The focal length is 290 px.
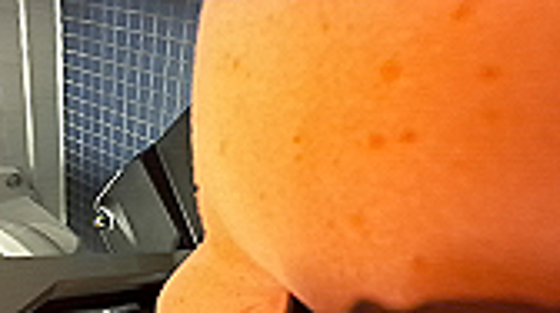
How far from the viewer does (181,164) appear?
1.903 ft

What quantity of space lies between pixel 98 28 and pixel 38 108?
0.368m

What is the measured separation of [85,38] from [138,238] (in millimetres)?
735

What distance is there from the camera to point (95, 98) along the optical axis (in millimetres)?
994

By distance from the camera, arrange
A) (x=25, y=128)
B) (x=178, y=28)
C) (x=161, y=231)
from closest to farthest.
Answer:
1. (x=161, y=231)
2. (x=178, y=28)
3. (x=25, y=128)

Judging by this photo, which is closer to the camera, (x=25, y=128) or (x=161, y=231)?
(x=161, y=231)

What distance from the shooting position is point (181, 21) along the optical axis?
30.88 inches

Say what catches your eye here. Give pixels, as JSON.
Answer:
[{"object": "orange-red sponge", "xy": [375, 151]}]

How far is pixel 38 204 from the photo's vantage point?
1.065 m

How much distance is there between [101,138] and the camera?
1.028m

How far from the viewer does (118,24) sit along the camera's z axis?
2.882 ft

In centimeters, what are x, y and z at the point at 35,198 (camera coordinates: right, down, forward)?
(-88.4, 14.6, 107.8)

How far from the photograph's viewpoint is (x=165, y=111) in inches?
34.80

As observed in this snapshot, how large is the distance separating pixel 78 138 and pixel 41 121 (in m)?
0.125

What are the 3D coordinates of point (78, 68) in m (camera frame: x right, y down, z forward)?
(-0.663, -0.312, 0.990)

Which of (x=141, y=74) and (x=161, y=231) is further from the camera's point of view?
(x=141, y=74)

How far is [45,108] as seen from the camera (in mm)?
1026

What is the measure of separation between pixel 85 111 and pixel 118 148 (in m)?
0.188
